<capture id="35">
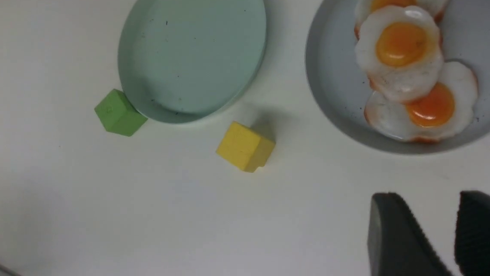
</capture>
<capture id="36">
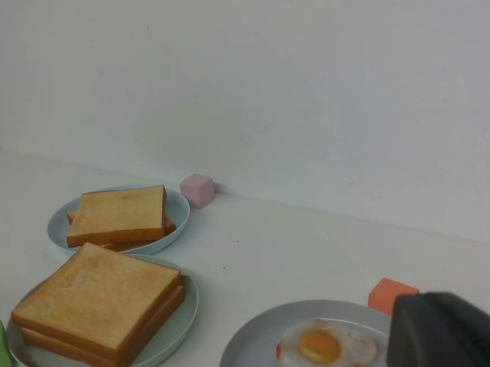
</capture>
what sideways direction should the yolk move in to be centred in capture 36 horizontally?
Left.
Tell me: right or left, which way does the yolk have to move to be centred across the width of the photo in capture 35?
Left.
